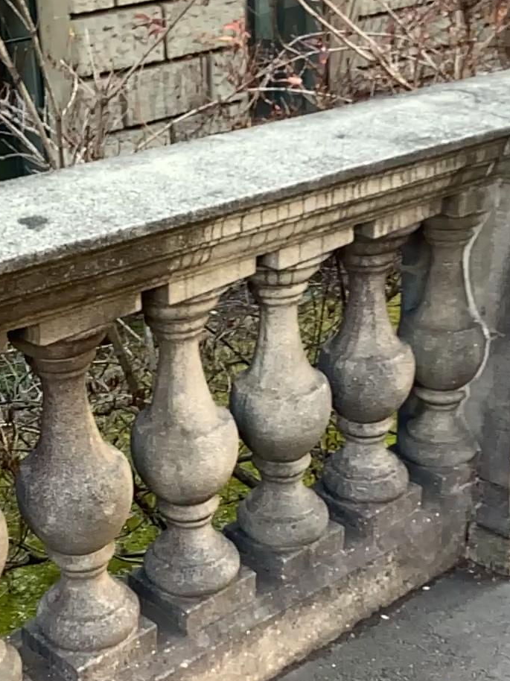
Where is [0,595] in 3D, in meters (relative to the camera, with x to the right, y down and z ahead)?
(-0.54, 0.54, 2.47)

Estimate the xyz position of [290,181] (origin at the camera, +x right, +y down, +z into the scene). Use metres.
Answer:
(0.06, -0.26, 1.94)

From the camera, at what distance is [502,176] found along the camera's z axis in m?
2.38

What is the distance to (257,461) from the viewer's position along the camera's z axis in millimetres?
2333

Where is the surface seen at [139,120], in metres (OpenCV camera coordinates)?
(-0.28, -0.53, 2.82)

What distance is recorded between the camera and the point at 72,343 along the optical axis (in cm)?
186

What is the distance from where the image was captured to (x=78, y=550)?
1988 mm

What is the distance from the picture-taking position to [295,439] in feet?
7.62

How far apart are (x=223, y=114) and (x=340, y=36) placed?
0.36 m

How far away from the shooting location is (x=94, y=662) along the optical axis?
2.06m

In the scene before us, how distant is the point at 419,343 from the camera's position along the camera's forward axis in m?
2.63

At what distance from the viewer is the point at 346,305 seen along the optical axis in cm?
242

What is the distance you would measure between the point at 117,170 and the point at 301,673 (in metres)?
1.12

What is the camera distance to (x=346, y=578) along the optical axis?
2.47m
